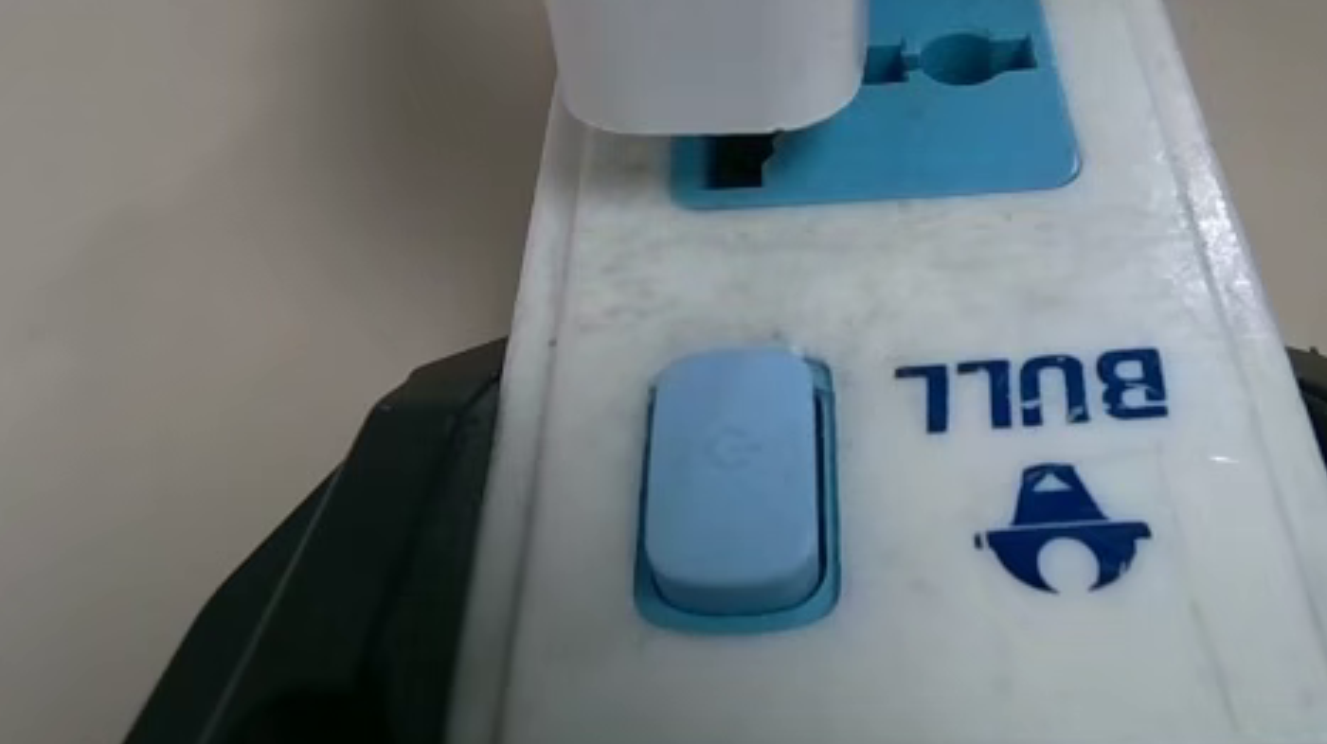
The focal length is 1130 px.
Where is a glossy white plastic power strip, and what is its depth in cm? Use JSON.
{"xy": [978, 731], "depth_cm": 6.2}
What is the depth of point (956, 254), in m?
0.081
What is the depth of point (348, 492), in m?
0.070
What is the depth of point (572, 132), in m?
0.091
